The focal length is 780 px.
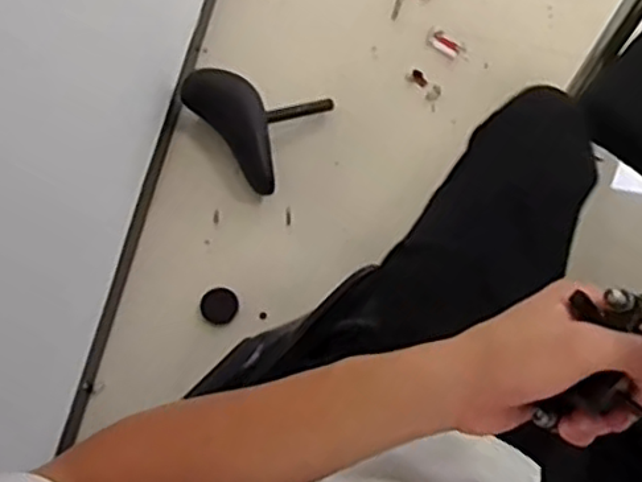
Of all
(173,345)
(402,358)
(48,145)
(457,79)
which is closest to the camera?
(402,358)

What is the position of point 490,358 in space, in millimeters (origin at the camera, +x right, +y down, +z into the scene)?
(84, 58, 385)

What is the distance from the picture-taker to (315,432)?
40.9 centimetres

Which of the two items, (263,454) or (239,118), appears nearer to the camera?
(263,454)

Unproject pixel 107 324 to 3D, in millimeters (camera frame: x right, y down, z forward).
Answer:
(-308, 120, 1130)

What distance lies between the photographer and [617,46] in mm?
827

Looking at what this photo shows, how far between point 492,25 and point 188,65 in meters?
0.543

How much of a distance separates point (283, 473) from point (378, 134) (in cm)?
91.9

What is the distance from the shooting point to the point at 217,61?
1363mm

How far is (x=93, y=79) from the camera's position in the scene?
1.042m

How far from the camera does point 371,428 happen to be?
409mm

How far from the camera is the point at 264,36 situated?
137.3 centimetres

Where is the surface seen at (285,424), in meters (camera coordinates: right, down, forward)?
(-0.018, 0.096, 0.409)

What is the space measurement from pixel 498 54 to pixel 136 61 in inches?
25.08

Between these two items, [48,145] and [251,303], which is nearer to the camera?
[48,145]

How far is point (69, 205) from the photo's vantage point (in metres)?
1.081

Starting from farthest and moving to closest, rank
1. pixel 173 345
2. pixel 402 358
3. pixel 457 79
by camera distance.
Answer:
pixel 457 79
pixel 173 345
pixel 402 358

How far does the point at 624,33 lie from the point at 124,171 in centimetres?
67.4

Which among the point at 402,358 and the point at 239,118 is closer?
the point at 402,358

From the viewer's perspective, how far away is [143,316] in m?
1.172

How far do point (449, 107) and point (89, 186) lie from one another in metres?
0.601

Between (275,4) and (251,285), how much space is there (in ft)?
1.787

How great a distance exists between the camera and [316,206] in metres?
1.225
